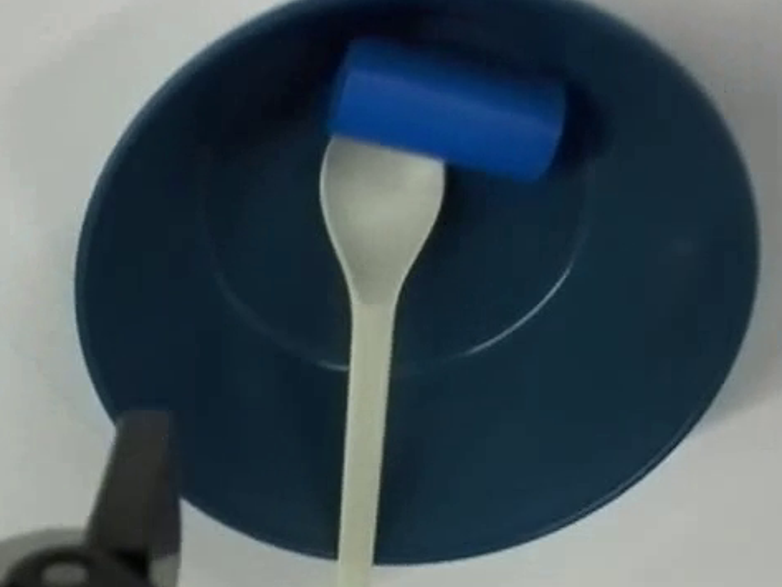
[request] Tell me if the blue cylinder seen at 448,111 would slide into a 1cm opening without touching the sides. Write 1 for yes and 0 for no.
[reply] 0
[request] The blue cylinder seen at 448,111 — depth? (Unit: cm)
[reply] 31.9cm
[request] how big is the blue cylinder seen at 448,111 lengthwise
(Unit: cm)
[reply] 6.3cm
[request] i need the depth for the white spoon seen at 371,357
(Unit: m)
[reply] 0.367m
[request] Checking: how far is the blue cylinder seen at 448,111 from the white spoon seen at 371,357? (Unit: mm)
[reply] 84mm
